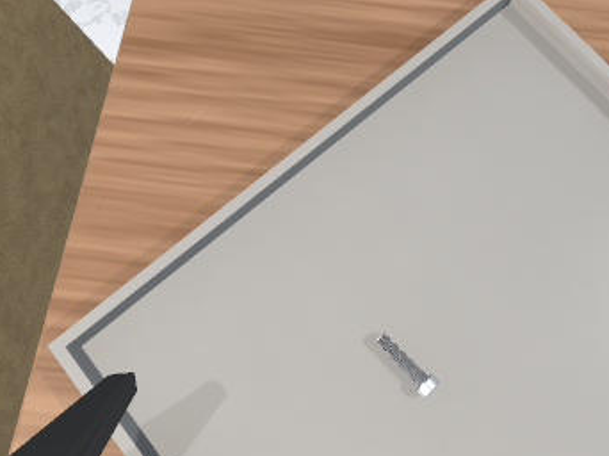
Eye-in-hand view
the surface at (6,216) camera depth = 808 mm
distant one of the surface at (2,403), the tray at (519,325) = The surface at (2,403)
the bolt at (408,366) depth from viewpoint = 203 mm
range to the surface at (250,442) = 210 mm
depth reading for the surface at (355,353) = 212 mm
